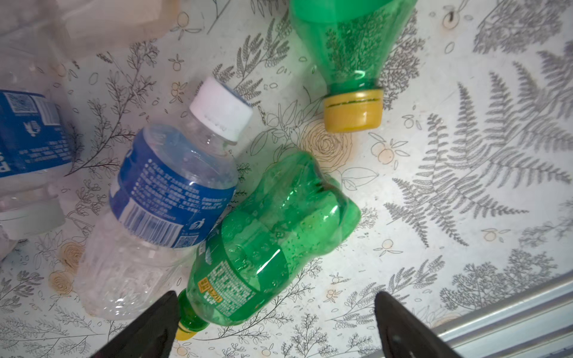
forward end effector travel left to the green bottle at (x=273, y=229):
2.6 cm
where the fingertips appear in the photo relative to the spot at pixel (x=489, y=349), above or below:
above
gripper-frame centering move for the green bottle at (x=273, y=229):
left: 0.2 cm and up: 2.1 cm
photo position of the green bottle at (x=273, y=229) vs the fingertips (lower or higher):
higher
